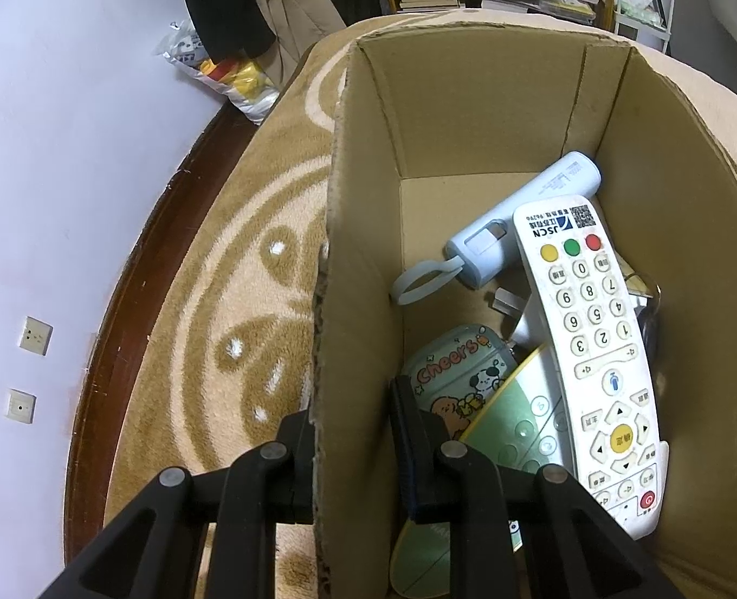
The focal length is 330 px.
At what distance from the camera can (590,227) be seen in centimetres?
11.7

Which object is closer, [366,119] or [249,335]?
[366,119]

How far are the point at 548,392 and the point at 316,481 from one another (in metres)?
0.102

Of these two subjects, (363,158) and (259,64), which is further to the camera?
(259,64)

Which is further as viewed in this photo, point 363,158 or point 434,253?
point 434,253

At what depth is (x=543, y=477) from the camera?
6.4 cm

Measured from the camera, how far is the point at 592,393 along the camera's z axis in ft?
0.330

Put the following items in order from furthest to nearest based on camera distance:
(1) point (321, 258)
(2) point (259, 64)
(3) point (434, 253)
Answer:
(2) point (259, 64), (3) point (434, 253), (1) point (321, 258)

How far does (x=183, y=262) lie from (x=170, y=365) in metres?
0.095

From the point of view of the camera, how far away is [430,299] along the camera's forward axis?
0.178 meters

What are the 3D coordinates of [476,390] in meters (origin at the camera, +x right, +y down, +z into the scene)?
(0.046, 0.039, 0.135)

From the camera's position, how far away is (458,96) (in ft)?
0.474

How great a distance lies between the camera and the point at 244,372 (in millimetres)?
205

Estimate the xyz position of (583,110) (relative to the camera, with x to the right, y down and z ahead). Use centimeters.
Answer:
(12.0, -10.5, 13.5)

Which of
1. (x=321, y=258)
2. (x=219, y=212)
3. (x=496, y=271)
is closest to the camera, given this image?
(x=321, y=258)

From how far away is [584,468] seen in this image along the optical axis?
0.094 metres

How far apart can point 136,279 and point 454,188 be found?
993 millimetres

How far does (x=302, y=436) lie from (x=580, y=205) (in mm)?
140

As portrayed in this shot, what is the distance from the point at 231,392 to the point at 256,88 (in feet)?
3.231

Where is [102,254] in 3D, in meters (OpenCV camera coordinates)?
(-0.759, -0.130, 0.727)

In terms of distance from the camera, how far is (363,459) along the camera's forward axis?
8.8cm

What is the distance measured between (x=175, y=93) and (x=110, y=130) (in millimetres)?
258

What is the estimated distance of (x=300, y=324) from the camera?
0.679ft
